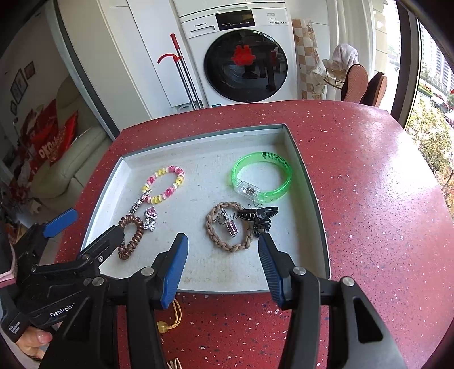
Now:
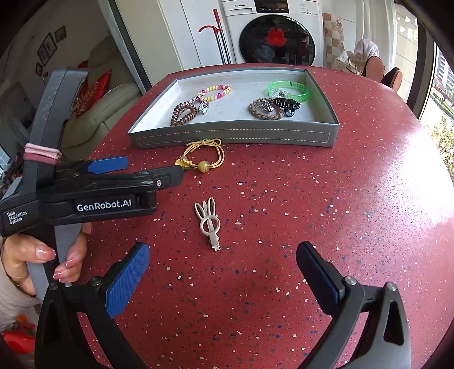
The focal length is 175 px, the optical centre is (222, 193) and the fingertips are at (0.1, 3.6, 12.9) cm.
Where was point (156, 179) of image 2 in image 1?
out of view
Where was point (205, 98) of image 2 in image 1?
[153, 199]
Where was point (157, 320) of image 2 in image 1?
out of view
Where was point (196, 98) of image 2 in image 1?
[143, 196]
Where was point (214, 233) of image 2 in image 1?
out of view
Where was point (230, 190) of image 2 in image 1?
[193, 353]
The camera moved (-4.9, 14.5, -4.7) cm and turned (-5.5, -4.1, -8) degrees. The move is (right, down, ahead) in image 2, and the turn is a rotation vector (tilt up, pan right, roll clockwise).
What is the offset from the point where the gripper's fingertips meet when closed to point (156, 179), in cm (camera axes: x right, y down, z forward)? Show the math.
Same point in image 1: out of view, so can't triangulate
Depth by eye: about 12.8 cm
Right of the camera: about -5.0 cm
Down from the camera: about -1.1 cm
From the fingertips = (right, down, depth) - fingertips = (-5.0, -1.1, 12.8) - (0.1, 3.6, 12.9) = (-5.1, -4.7, -0.1) cm
Between the fingers? no
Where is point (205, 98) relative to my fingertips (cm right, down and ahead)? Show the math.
Same point in image 1: (153, 199)
Lens distortion: too large to triangulate
Depth by eye: about 28.1 cm
Right of the camera: about -2.9 cm
Down from the camera: about -17.1 cm
From the fingertips = (right, down, depth) - fingertips = (-2.9, -17.1, 28.1) - (0.1, 3.6, 12.9) = (-3.0, -20.7, 15.2) cm
Between the fingers? no
